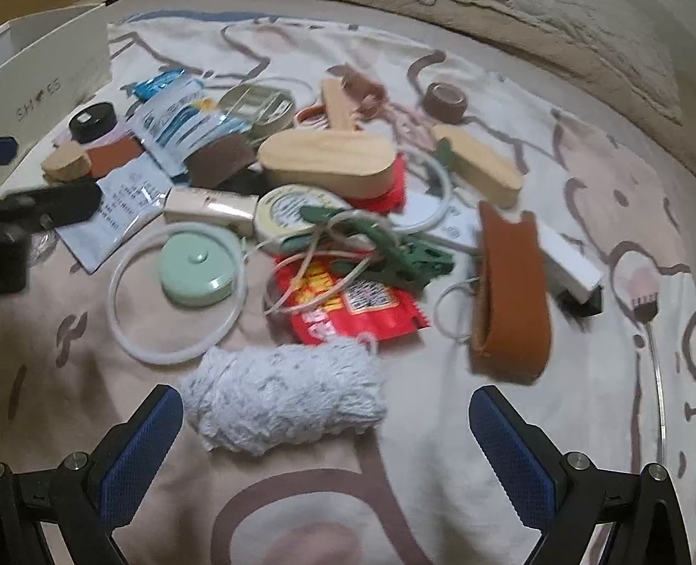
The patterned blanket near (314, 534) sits 0.115 m from the camera.
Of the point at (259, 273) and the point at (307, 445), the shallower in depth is the point at (307, 445).
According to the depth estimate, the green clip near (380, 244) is 0.160 m from the camera.
